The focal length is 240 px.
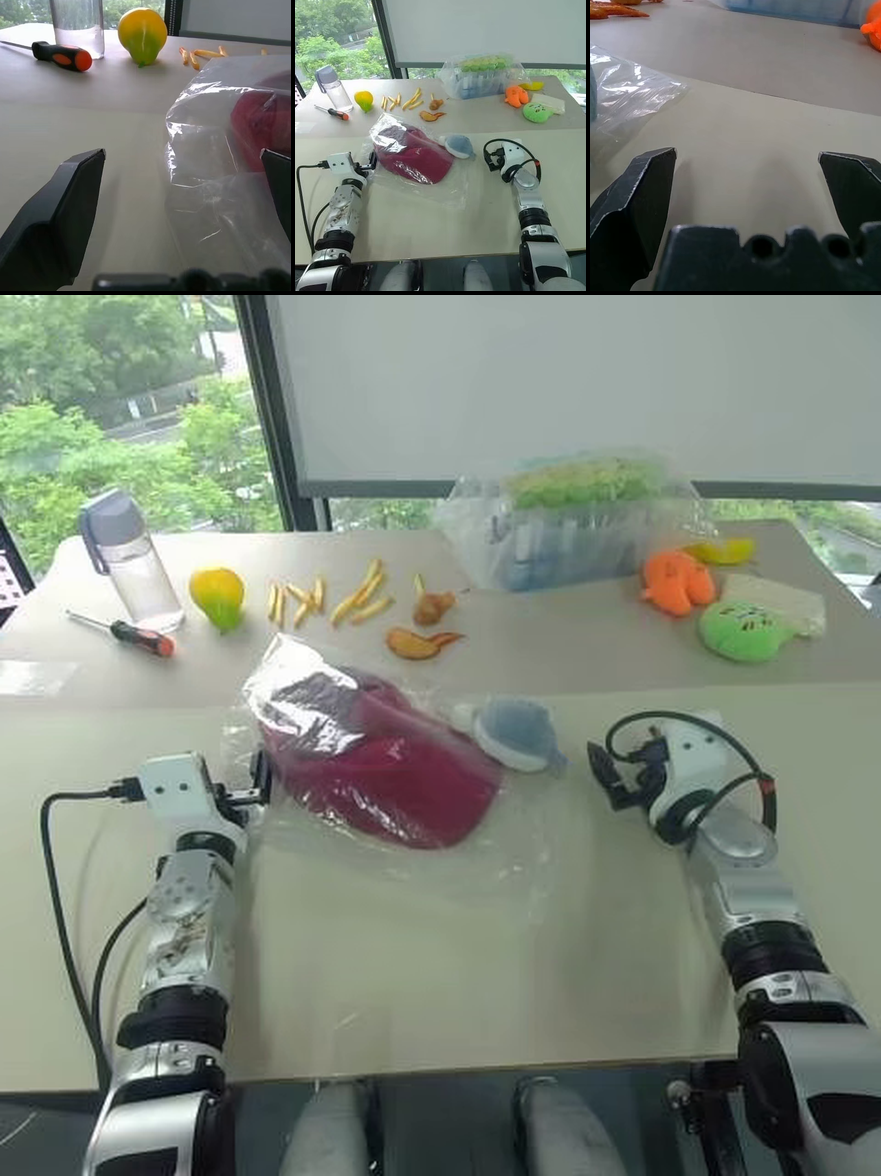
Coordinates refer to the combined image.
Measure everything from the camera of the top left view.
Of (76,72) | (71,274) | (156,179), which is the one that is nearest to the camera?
(71,274)

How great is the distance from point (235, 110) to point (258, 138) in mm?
21

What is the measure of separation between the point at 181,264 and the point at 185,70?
1.002 feet

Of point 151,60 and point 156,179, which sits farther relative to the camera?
point 151,60

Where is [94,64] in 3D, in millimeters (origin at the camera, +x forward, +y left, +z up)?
(363, 75, 121)

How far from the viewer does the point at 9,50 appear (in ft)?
1.344

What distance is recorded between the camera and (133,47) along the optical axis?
13.65 inches

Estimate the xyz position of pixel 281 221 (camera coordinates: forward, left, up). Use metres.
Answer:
(0.081, -0.048, -0.027)

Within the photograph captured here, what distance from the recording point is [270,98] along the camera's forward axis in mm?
112

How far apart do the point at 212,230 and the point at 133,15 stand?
328 millimetres

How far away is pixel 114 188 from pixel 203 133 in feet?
0.200

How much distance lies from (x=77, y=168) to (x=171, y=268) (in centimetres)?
5.8

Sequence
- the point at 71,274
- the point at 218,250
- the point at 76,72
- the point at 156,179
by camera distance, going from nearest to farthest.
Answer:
the point at 71,274, the point at 218,250, the point at 156,179, the point at 76,72

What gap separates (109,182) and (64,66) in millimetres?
247

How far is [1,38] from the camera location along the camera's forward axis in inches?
18.46

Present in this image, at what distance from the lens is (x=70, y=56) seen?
0.311m

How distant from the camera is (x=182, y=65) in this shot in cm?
37.4

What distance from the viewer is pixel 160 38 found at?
0.345m

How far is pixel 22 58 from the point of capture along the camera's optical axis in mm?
377

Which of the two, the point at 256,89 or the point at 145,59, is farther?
the point at 145,59

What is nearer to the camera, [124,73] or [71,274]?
[71,274]

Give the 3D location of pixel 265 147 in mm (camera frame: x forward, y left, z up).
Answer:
(112, -58, -1)

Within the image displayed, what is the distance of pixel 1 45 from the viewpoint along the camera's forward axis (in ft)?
1.412
